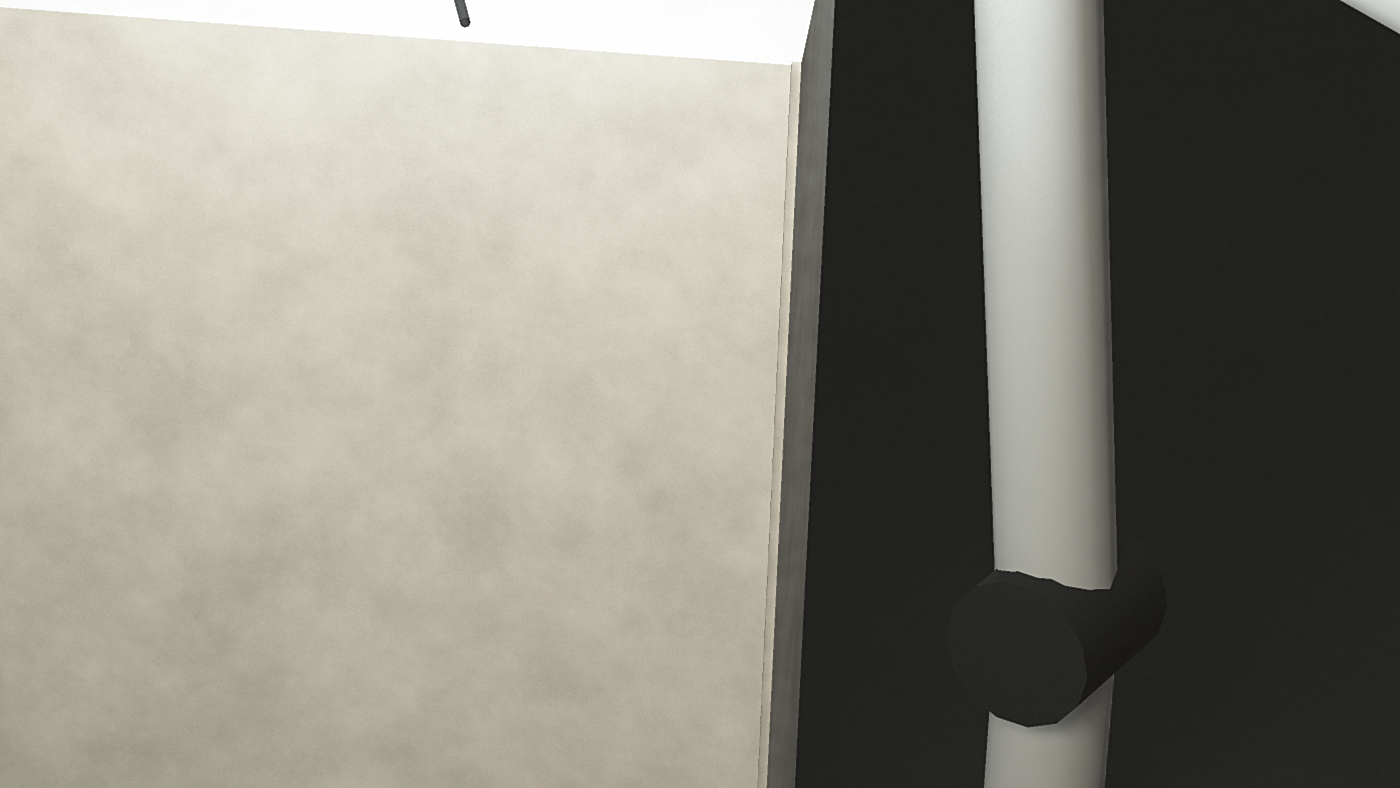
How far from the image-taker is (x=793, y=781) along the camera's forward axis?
9.728 ft

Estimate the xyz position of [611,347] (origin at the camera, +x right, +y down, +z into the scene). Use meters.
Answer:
(-0.046, -0.024, 2.565)

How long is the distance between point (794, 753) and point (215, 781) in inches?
15.84

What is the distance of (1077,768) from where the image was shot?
9.488 ft

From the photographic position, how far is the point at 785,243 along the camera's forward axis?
2.53m

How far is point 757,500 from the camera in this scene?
259.8cm

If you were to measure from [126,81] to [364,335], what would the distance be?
0.18 meters

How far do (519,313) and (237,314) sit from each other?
5.92 inches

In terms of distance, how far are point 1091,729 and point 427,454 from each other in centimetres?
49.6

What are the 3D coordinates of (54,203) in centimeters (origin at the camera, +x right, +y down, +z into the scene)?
(-33.8, -10.0, 256.0)

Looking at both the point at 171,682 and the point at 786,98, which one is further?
the point at 171,682

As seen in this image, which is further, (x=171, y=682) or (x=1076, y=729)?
(x=1076, y=729)

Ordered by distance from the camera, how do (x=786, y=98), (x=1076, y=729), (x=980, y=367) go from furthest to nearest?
(x=980, y=367) → (x=1076, y=729) → (x=786, y=98)

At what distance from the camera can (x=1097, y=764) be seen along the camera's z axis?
9.524ft

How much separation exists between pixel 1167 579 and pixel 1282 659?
12.3 cm

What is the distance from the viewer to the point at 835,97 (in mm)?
4027

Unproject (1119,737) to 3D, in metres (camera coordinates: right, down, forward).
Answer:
(0.270, 0.221, 3.146)

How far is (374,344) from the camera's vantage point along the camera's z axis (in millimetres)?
2579

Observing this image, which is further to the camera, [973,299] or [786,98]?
[973,299]

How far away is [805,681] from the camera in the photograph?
3.19 m

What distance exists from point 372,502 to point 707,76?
1.029 ft

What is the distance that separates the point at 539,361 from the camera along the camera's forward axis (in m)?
2.57

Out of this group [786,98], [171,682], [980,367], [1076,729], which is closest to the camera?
[786,98]
